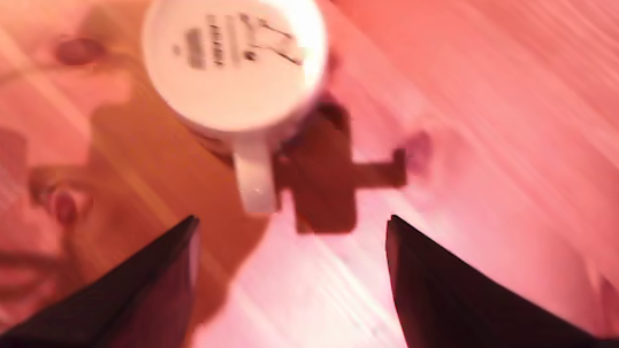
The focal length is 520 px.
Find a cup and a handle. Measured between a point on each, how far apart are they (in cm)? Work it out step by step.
Cup: at (235, 39), depth: about 20.3 cm
Handle: at (252, 157), depth: about 21.7 cm
Offset in the image plane: about 4.8 cm
Depth offset = 21.7 - 20.3 = 1.4 cm
Straight-line distance = sqrt(offset in the image plane^2 + depth offset^2) = sqrt(4.8^2 + 1.4^2) = 5.0 cm
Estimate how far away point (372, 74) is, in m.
0.284
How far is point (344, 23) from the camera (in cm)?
28.8
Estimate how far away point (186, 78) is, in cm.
20.2
